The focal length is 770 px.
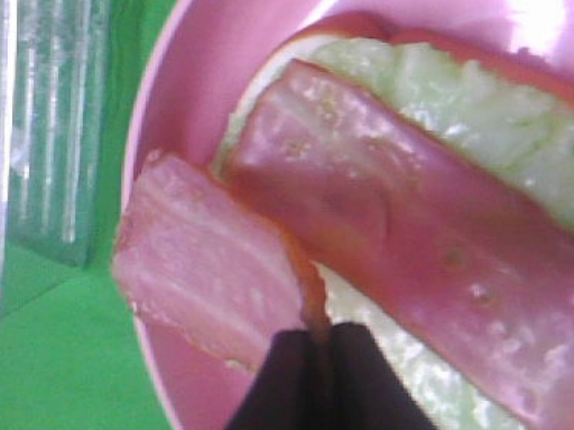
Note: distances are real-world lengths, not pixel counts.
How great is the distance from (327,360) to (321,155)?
0.077 m

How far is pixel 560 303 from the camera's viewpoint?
0.158 metres

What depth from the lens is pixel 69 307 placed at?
0.282m

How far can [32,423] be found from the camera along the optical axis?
0.307 m

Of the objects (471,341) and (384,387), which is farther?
(471,341)

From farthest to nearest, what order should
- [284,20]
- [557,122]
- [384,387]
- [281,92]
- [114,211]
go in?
[114,211] > [284,20] > [281,92] > [557,122] > [384,387]

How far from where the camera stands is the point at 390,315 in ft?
0.586

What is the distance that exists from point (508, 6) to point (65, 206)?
16.5cm

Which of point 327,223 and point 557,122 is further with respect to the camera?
point 327,223

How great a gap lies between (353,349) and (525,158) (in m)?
0.072

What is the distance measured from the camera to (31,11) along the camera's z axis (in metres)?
0.257

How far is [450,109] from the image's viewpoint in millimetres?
164

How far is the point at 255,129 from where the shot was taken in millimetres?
182

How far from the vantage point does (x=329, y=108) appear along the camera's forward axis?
0.566ft

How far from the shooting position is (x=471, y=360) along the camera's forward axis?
0.562 ft

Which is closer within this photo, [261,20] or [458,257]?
[458,257]

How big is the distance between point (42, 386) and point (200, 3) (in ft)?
0.580

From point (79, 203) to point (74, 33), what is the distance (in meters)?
0.057

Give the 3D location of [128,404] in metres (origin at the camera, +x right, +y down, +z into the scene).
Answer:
(-0.056, 0.067, 0.279)

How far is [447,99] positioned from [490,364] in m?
0.059

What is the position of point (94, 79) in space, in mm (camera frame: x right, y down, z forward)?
(-63, -44, 250)

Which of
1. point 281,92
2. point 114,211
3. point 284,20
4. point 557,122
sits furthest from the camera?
point 114,211

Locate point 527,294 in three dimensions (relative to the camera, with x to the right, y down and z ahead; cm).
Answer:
(5.0, 1.7, 16.0)
